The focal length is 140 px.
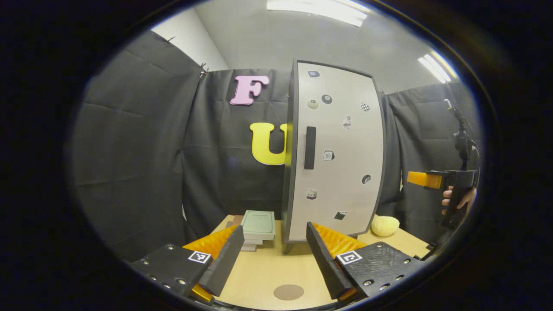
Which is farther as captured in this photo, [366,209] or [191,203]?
[191,203]

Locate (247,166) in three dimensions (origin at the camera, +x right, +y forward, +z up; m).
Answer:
(-0.188, 0.903, -0.065)

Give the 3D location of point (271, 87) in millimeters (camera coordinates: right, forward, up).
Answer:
(-31, 942, 630)

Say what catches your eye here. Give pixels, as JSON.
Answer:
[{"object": "flat round brown coaster", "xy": [288, 291]}]

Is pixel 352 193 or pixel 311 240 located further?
pixel 352 193

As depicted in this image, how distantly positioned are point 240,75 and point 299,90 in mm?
810

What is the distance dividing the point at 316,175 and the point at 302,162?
69 mm

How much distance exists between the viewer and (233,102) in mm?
917

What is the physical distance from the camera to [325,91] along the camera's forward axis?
42.4 centimetres

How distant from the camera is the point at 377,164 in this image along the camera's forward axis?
0.430 m

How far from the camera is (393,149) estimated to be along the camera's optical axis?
3.076 ft

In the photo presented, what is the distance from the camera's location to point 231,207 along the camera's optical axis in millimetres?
915

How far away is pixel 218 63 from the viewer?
162.0 cm

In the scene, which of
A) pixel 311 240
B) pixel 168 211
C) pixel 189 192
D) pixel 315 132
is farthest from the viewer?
pixel 189 192

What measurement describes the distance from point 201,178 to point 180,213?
35.2cm

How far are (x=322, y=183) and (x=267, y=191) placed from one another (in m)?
0.538

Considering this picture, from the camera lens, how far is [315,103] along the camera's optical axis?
0.429 m

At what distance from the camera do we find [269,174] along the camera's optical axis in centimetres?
90.6
